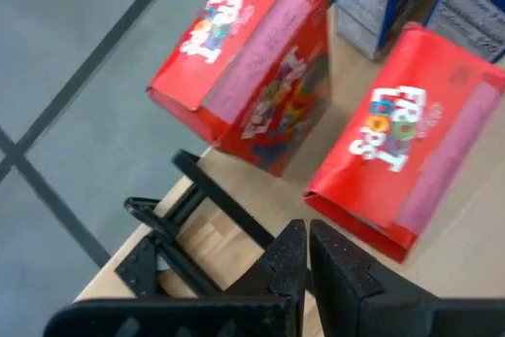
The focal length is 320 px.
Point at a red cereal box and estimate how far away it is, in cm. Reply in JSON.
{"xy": [378, 185], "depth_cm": 10.0}
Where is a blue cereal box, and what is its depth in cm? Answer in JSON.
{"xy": [369, 18], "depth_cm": 18.9}
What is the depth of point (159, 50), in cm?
138.2
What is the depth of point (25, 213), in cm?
143.3
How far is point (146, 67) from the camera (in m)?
1.385
